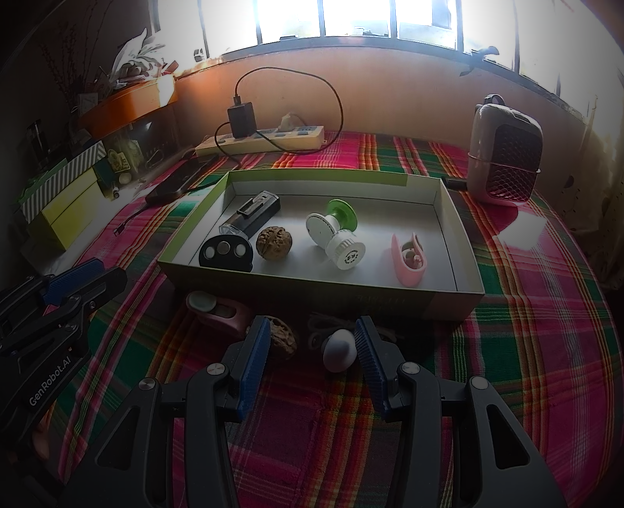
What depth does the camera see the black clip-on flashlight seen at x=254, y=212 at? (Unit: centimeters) 21.9 cm
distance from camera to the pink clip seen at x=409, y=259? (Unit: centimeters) 17.3 cm
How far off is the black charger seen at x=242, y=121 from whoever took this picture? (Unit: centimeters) 38.0 cm
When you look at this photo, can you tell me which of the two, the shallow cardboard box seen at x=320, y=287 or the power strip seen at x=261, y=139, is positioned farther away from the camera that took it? the power strip
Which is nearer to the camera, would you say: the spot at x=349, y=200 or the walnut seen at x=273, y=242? the walnut seen at x=273, y=242
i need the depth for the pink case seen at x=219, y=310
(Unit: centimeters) 15.2 cm
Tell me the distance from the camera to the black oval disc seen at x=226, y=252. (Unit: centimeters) 17.9 cm
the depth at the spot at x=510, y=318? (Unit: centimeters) 13.9 cm
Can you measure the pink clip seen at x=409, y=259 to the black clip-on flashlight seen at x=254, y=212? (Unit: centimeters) 14.4 cm
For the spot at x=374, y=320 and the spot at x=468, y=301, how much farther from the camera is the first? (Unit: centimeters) 2.8 cm
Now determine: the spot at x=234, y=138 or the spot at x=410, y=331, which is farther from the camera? the spot at x=234, y=138
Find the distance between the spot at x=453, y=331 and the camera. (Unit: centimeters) 14.1 cm
